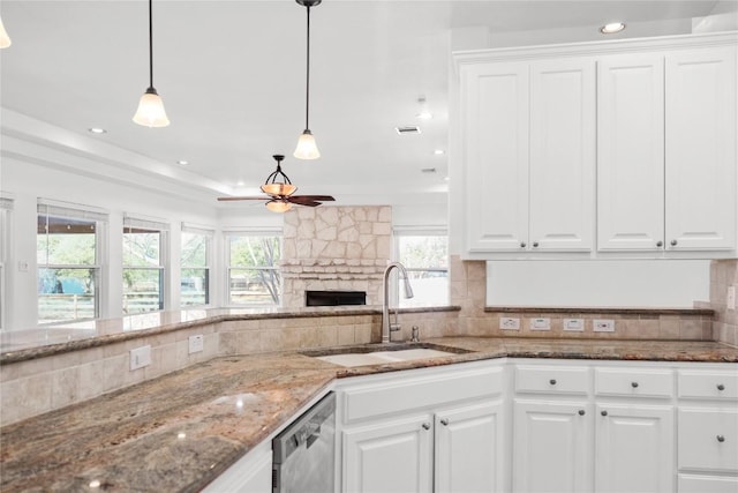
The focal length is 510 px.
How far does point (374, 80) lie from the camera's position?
3.80 meters

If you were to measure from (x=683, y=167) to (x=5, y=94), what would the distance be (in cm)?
481

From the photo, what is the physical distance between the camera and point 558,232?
2795 mm

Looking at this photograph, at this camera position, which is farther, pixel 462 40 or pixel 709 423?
pixel 462 40

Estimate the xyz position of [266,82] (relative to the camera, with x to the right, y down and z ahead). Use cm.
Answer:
(-77, -123, 387)

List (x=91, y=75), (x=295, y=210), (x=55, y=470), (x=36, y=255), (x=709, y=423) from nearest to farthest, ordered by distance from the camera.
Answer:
(x=55, y=470), (x=709, y=423), (x=91, y=75), (x=36, y=255), (x=295, y=210)

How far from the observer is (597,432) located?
2441mm

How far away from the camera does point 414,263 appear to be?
844 cm

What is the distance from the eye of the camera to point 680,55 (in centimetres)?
271

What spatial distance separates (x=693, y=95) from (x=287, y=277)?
6682mm

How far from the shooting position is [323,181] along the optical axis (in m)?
7.95

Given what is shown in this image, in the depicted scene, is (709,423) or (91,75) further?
(91,75)

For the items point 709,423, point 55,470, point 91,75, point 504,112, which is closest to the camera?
point 55,470

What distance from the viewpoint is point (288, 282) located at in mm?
8508

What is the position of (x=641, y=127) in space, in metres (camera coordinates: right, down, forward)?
(1.45, -0.63, 2.74)

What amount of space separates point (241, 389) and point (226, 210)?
7761mm

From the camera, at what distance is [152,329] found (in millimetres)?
1901

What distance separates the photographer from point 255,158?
20.9 ft

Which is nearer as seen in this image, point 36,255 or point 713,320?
point 713,320

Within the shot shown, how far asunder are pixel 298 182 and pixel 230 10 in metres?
5.26

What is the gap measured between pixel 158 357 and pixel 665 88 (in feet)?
9.16

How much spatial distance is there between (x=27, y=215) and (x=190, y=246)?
3.36 m

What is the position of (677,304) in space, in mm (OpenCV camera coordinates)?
(1864, 348, 3107)
